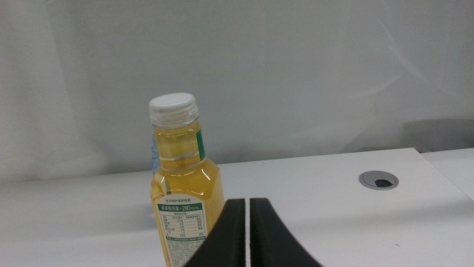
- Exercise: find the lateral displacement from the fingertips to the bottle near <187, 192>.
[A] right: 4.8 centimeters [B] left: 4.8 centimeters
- B
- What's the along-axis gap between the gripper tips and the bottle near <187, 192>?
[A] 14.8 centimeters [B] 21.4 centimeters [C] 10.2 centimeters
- A
